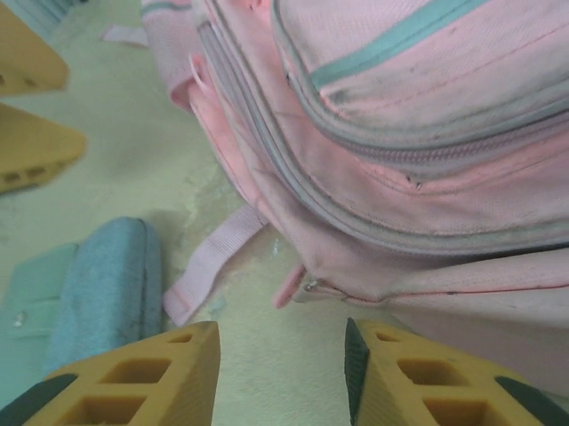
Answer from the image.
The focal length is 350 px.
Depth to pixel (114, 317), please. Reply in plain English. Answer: It's 17.3 centimeters away.
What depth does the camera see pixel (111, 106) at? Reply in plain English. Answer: 36.0 centimeters, roughly.
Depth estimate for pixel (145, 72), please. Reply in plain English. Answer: I'd estimate 36.3 centimeters.
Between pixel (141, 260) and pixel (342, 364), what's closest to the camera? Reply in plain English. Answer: Pixel (342, 364), it seems.
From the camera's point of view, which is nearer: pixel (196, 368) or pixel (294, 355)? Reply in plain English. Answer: It looks like pixel (196, 368) is nearer.
